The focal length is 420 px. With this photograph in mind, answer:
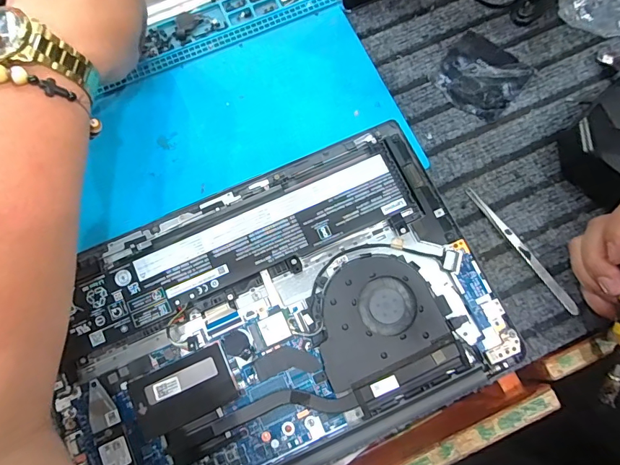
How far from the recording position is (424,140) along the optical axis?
393mm

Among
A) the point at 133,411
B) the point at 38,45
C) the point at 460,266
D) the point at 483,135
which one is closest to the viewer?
the point at 38,45

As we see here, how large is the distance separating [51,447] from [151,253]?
0.162 metres

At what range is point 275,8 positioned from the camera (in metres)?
0.424

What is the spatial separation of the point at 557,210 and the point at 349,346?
0.223 meters

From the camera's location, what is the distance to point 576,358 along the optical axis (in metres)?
0.345

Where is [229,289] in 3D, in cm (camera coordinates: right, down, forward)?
(-6.6, 4.8, 34.1)

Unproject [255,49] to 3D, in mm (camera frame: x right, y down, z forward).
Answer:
(-55, -181, 413)

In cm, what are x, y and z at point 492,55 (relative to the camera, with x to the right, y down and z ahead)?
(17.9, -17.4, 41.6)

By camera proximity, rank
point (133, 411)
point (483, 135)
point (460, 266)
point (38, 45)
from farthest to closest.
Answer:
point (483, 135), point (460, 266), point (133, 411), point (38, 45)

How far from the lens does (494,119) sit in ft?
1.307

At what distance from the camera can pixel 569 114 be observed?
0.400m

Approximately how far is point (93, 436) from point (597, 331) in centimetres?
41.3

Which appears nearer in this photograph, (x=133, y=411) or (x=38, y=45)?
(x=38, y=45)

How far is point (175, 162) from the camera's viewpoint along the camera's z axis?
1.258 feet

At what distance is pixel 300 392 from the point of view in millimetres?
321

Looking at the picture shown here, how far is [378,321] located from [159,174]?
0.772 feet

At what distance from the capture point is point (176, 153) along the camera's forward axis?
385mm

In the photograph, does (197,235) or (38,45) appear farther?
(197,235)

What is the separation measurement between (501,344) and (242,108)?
0.306m

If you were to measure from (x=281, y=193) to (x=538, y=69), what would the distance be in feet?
0.922

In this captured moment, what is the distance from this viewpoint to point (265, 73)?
0.407 m

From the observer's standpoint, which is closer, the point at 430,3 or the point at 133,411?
the point at 133,411
